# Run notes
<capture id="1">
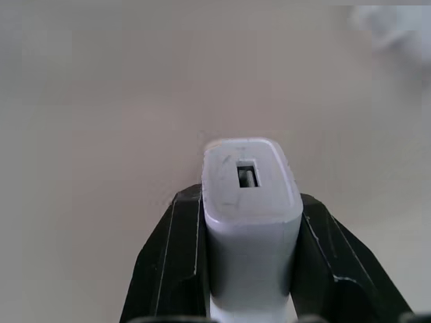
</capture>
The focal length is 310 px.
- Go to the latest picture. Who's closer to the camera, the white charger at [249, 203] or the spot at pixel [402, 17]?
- The white charger at [249, 203]
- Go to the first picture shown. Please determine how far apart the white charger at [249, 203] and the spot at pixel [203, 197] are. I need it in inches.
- 0.4 inches
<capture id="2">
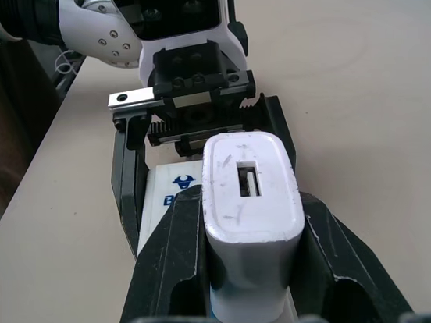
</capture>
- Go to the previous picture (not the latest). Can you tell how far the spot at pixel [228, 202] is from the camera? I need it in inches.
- 2.8 inches
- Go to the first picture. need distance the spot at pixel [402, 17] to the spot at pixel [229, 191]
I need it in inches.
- 4.8 inches
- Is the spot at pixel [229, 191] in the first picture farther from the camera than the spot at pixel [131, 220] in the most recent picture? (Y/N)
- N
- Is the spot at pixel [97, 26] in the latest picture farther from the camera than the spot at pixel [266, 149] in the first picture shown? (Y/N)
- Y
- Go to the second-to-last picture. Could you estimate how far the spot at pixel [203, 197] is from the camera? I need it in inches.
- 2.9 inches
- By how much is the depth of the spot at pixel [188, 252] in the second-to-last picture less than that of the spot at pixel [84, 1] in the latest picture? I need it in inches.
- 6.2 inches
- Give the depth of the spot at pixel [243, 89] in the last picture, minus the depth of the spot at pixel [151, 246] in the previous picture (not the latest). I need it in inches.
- 3.7 inches
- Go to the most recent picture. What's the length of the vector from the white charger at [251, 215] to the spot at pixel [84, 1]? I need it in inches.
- 8.7 inches
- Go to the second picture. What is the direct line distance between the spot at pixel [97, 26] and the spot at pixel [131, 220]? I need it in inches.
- 6.2 inches
